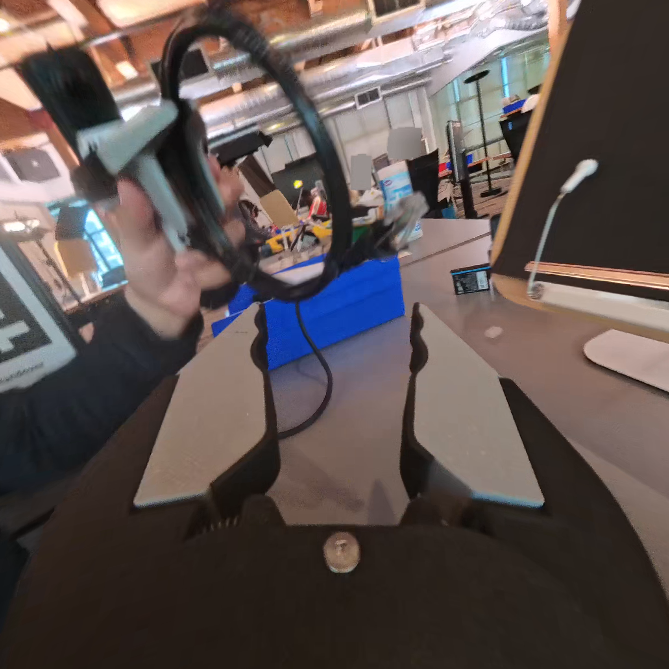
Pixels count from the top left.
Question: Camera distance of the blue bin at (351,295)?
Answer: approx. 46.1 cm

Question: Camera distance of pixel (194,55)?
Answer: approx. 363.2 cm

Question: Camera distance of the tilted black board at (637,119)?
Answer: approx. 19.1 cm

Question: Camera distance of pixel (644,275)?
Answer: approx. 17.8 cm

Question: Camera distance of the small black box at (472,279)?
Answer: approx. 47.4 cm

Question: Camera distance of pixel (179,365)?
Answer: approx. 33.1 cm

